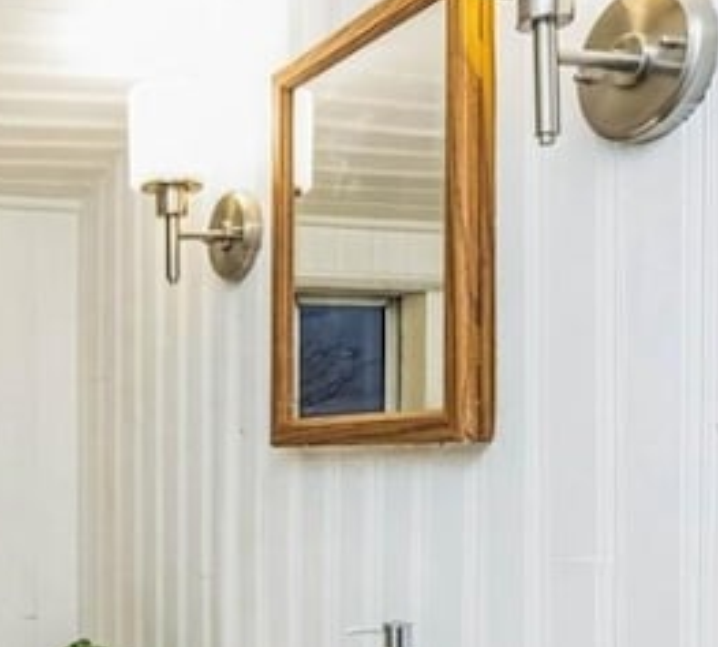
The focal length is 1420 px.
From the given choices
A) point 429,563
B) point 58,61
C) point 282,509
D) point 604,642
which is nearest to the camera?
point 604,642

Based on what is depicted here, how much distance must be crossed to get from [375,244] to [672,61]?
1.86ft

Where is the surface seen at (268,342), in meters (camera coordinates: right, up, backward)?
(-0.13, -0.03, -2.01)

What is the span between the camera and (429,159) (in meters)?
1.57

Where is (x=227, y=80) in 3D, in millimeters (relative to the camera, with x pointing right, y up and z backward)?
(-198, 361, -2171)

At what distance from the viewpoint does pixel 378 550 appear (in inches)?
66.6

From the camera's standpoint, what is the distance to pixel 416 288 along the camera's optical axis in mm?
1584

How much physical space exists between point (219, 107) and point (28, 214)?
3.91 feet

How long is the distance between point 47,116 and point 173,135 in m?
0.56

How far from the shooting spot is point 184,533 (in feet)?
7.93

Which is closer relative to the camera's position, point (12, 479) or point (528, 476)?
point (528, 476)

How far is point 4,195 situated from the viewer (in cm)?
316

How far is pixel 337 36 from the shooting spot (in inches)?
70.5

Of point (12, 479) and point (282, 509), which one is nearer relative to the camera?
point (282, 509)

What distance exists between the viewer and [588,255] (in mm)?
1313

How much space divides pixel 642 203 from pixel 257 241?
2.96 feet

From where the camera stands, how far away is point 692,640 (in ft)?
3.77

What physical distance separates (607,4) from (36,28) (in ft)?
3.76

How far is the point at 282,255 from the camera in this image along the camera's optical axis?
75.5 inches

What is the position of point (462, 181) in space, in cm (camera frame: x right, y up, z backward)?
(11, 14, -148)

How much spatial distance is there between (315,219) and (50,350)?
5.09 ft

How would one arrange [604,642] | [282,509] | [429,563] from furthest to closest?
1. [282,509]
2. [429,563]
3. [604,642]
